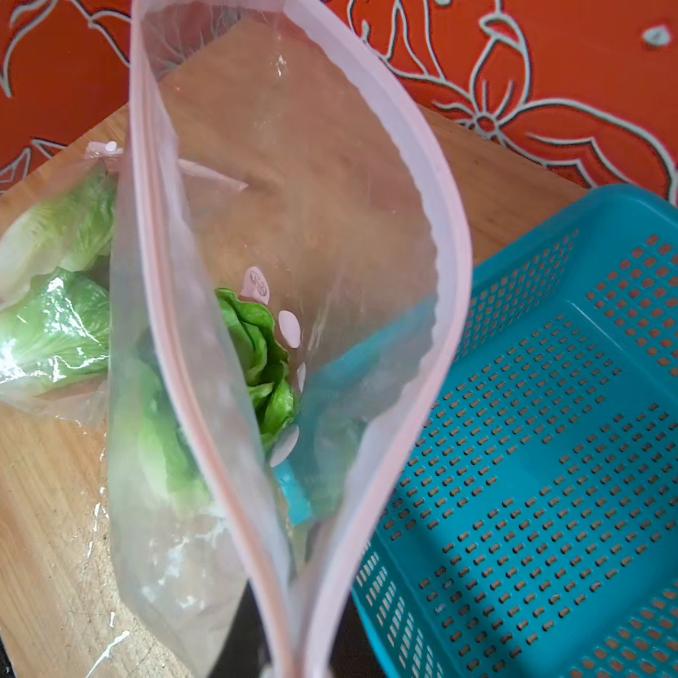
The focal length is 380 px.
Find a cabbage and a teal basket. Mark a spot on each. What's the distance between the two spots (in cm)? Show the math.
Cabbage: at (34, 347), depth ~ 33.8 cm
Teal basket: at (615, 528), depth ~ 29.8 cm
Difference across the image ~ 50.0 cm
Depth difference = 33.8 - 29.8 = 4.0 cm
Straight-line distance = sqrt(difference across the image**2 + depth difference**2) = sqrt(50.0**2 + 4.0**2) = 50.2 cm
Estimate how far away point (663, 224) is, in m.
0.290
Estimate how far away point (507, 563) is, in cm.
29.8
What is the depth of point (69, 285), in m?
0.339
